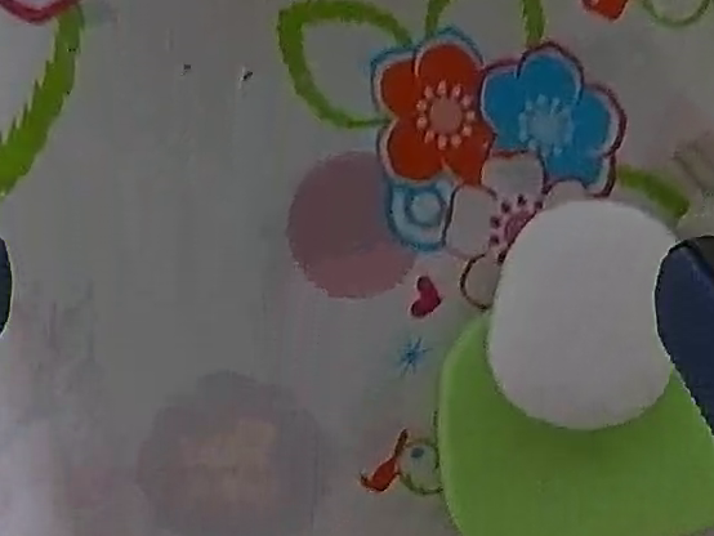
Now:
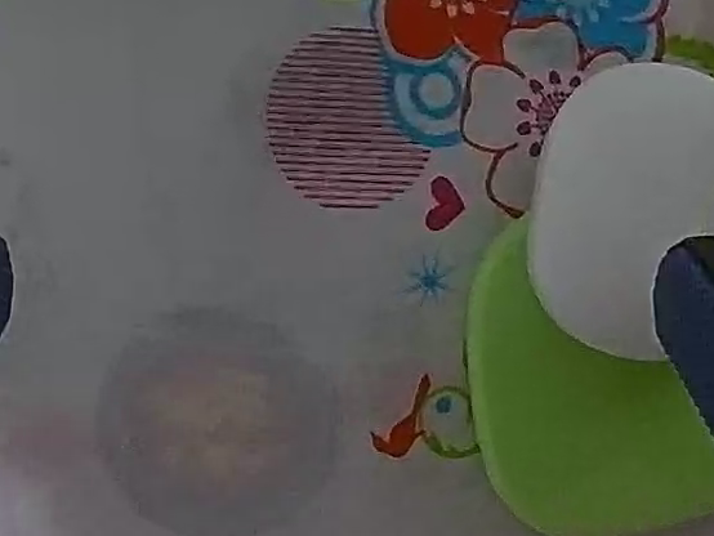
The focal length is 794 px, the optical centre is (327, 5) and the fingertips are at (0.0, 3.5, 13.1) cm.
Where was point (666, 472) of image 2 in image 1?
[591, 518]
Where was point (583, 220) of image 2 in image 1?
[531, 321]
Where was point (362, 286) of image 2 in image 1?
[357, 358]
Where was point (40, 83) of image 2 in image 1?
[104, 184]
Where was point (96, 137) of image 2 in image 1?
[148, 232]
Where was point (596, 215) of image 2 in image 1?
[543, 319]
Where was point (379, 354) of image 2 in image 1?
[367, 412]
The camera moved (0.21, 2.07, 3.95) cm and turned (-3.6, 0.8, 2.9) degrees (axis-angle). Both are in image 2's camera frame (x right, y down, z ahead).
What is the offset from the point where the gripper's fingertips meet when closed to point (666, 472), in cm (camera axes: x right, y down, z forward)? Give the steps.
Match in image 1: (591, 518)
Lens distortion: large, but it mostly cancels out here
Corrected for the turn = (591, 518) rotated by (3.6, -0.8, -2.9) degrees = (593, 435)
Shift in x = 593 − 666 = -73 px
Pixels from centre = 593 − 327 = 266 px
Depth = (focal length × move right − pixels from centre × move ahead) / shift = (794 × 0.21 − 266 × 3.95) / (-73) = (166.74 − 1050.7) / (-73) = -883.96 / (-73) = 12.1 cm
Right of the camera ≈ 6.4 cm
Down from the camera ≈ 8.8 cm
Offset = (right, down, depth) − fingertips = (6.4, 8.8, 12.1) − (0.0, 3.5, 13.1) = (6.4, 5.3, -1.0) cm
Would closing now pinch that exact spot? no
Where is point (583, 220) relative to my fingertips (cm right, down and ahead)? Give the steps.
Match in image 1: (531, 321)
Lens distortion: too large to triangulate
Depth by eye ≈ 12.7 cm
Right of the camera ≈ 4.4 cm
Down from the camera ≈ 3.7 cm
Offset = (right, down, depth) − fingertips = (4.4, 3.7, 12.7) − (0.0, 3.5, 13.1) = (4.4, 0.2, -0.4) cm
Would closing now pinch that exact spot? maybe
